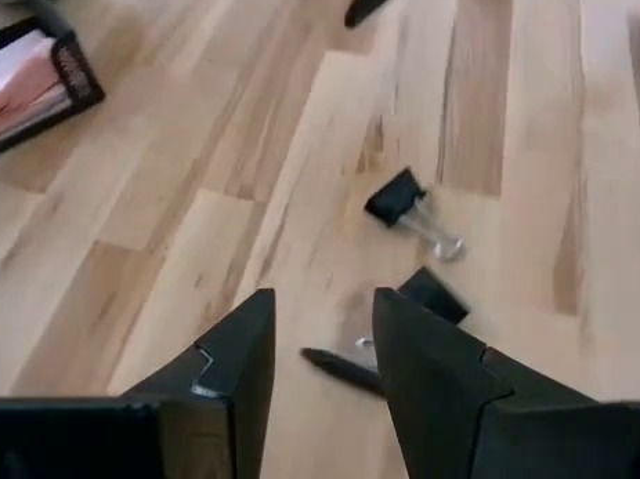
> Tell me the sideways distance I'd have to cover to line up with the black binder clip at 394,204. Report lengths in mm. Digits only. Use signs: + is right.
49
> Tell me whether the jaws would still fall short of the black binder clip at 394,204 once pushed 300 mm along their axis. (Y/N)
N
